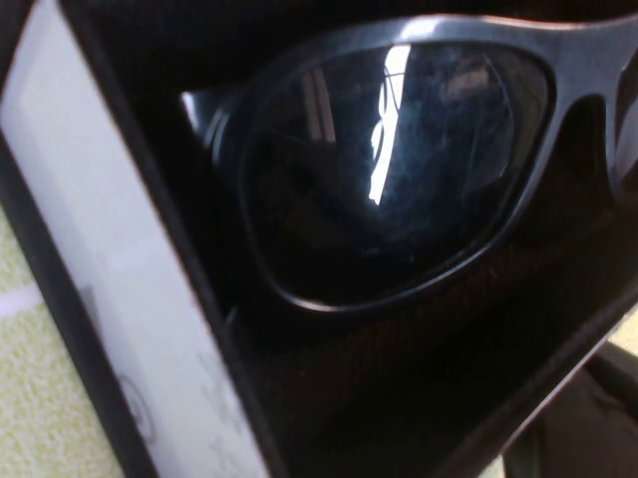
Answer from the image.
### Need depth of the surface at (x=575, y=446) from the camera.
It's roughly 0.063 meters from the lens.

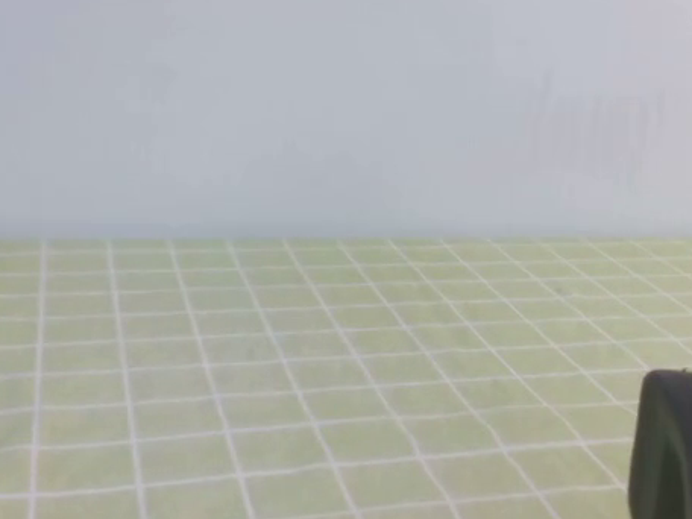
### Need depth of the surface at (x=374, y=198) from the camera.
It's roughly 0.805 meters from the lens.

